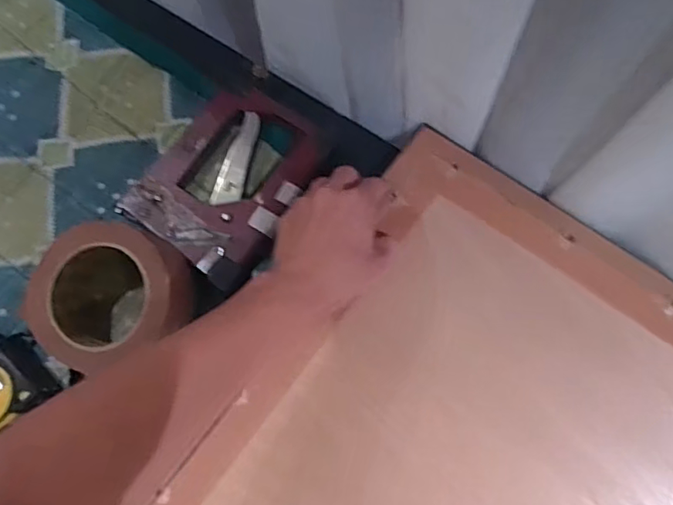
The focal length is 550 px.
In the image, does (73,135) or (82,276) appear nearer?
(82,276)

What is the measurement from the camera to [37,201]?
1.684ft

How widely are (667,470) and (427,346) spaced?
0.645ft

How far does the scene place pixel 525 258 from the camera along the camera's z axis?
1.488ft

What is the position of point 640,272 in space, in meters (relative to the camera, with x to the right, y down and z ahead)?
(0.246, 0.017, 0.437)

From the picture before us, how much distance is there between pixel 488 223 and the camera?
0.467m

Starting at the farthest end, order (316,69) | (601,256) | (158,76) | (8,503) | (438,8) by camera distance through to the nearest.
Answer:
(158,76), (316,69), (601,256), (438,8), (8,503)

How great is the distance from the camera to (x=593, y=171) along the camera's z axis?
406 millimetres

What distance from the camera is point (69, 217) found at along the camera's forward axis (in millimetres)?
501

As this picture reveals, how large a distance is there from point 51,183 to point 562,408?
48.2 cm

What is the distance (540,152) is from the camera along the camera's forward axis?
16.60 inches

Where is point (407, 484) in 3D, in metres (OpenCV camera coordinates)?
(0.053, 0.173, 0.409)

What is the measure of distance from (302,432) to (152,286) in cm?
15.7

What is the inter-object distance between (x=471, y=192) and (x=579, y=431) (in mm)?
208

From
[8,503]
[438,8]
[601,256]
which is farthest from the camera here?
[601,256]

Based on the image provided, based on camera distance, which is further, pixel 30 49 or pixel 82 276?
pixel 30 49

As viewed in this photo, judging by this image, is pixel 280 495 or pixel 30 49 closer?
pixel 280 495

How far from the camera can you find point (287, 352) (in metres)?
0.436

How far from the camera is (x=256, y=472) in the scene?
413mm

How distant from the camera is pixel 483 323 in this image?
43.7 cm

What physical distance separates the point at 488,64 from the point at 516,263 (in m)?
0.164

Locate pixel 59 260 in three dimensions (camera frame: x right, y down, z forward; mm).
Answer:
(-210, 6, 427)

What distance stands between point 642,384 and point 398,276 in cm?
20.4
